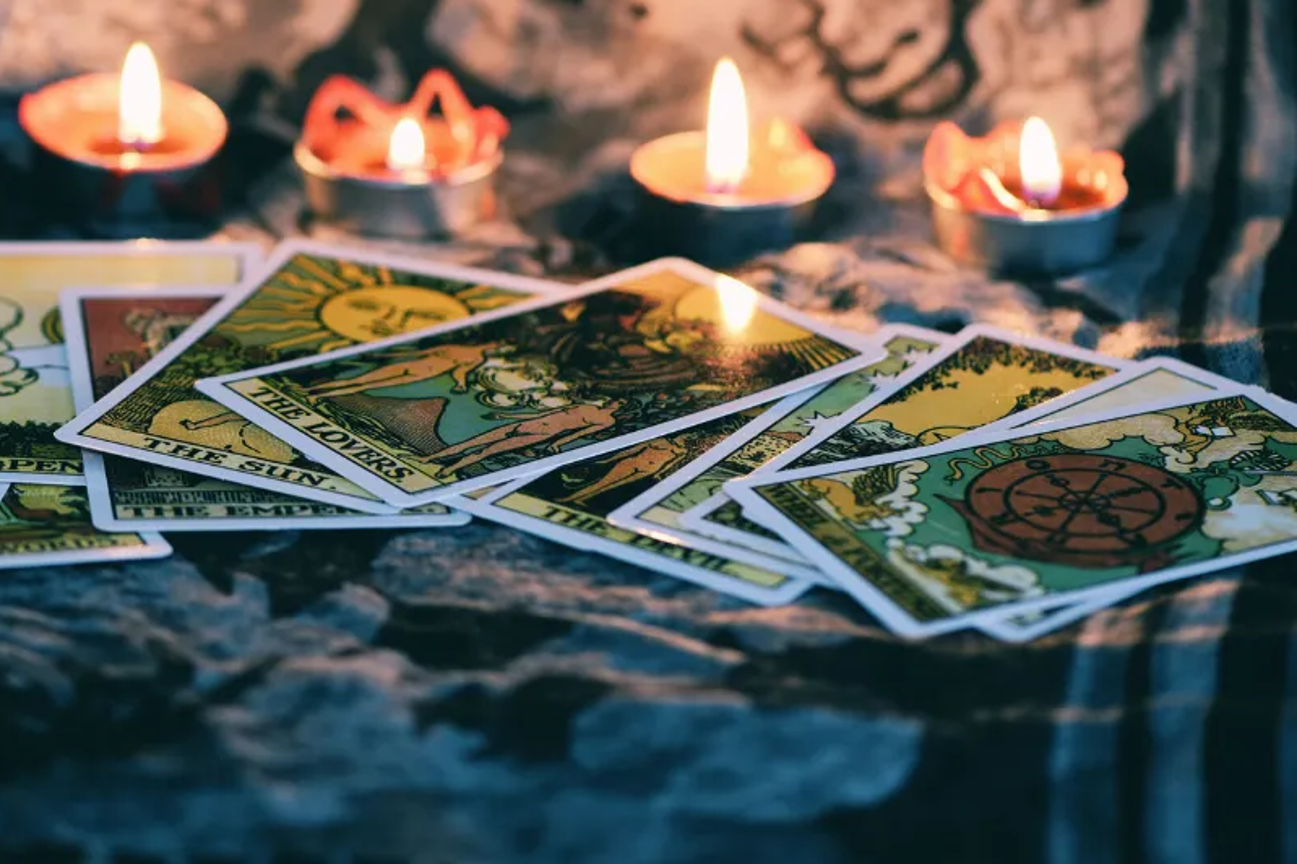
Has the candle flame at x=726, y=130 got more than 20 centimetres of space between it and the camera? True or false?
True
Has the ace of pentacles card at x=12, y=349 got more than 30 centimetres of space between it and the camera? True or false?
True
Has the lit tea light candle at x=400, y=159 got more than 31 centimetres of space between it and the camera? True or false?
True
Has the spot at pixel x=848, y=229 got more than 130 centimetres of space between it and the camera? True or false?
False
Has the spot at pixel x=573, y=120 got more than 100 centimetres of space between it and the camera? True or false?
False
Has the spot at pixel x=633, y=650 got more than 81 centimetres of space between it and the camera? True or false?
False
